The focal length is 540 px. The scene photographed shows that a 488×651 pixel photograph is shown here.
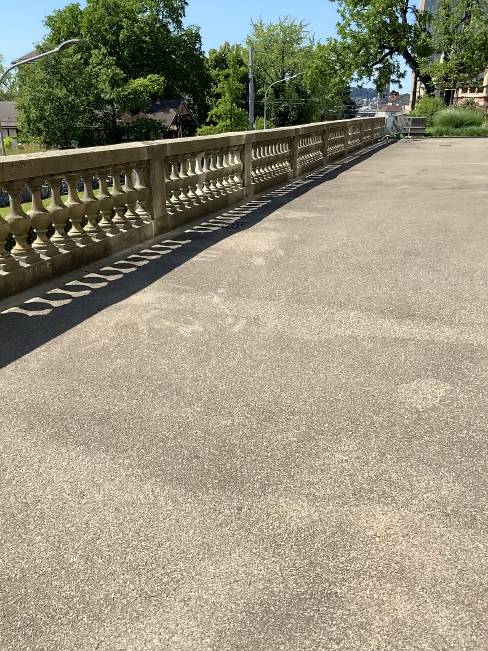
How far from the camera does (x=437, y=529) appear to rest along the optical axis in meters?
2.04

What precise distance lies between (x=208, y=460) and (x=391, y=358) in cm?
151

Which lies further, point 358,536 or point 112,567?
point 358,536

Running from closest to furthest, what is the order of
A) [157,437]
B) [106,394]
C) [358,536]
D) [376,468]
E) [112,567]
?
[112,567] → [358,536] → [376,468] → [157,437] → [106,394]

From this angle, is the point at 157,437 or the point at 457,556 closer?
the point at 457,556

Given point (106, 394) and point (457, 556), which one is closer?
point (457, 556)

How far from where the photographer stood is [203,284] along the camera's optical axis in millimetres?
4750

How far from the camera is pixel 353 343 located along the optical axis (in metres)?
3.62

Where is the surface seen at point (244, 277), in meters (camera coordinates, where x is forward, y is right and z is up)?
(4.95, 0.01, 0.38)

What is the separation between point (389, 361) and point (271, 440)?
3.76 ft

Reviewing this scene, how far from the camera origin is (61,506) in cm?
213

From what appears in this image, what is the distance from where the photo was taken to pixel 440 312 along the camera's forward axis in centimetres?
410

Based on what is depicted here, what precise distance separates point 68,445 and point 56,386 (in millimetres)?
621

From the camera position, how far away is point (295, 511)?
2.12 metres

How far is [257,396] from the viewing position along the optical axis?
9.75 feet

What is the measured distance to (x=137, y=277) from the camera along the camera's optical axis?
4973 mm

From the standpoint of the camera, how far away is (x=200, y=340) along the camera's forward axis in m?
3.65

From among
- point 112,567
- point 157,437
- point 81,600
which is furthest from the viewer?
point 157,437

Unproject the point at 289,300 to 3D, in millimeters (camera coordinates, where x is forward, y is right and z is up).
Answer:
(4383, 378, 148)

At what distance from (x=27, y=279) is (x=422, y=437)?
3.70 metres

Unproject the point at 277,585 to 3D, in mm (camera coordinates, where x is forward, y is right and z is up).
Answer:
(1795, 113, -882)

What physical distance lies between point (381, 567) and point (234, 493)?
639 millimetres

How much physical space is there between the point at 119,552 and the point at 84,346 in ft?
6.17
